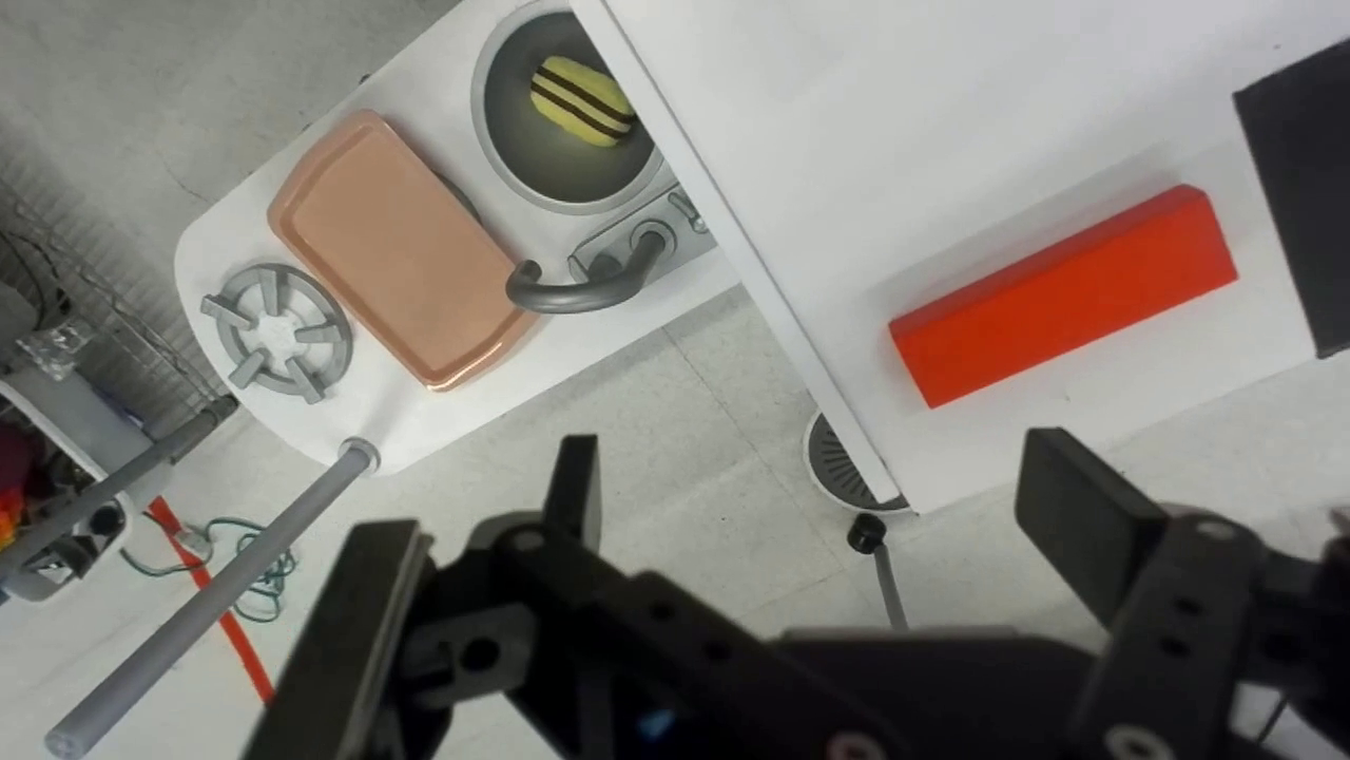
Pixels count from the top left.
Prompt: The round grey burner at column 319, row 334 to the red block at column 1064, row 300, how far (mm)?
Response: 659

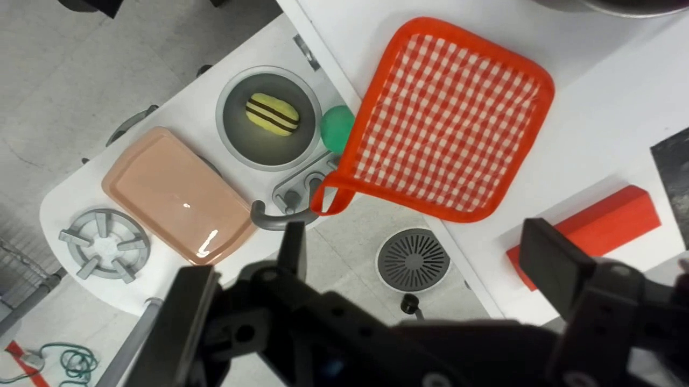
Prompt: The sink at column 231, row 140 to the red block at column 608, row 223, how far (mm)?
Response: 512

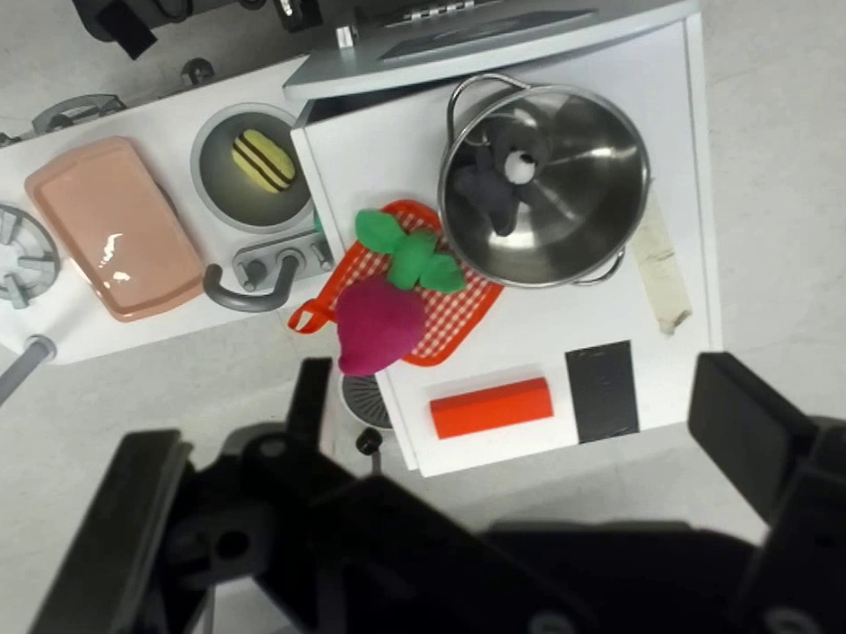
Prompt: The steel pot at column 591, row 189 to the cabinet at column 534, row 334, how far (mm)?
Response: 122

